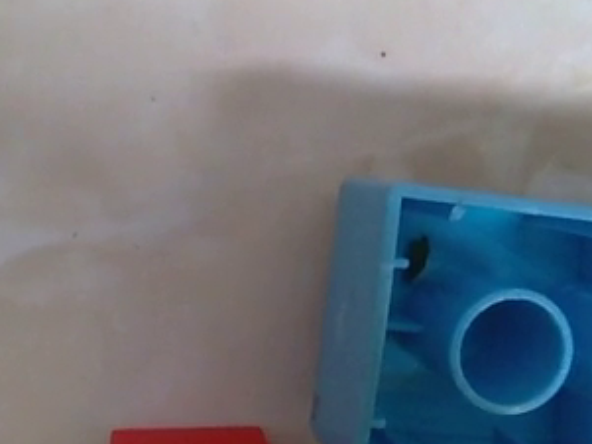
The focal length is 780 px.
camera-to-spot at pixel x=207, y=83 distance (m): 0.09
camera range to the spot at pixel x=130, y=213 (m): 0.09
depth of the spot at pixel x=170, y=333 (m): 0.10
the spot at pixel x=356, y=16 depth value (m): 0.10
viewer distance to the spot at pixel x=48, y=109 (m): 0.09
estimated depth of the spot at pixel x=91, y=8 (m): 0.09
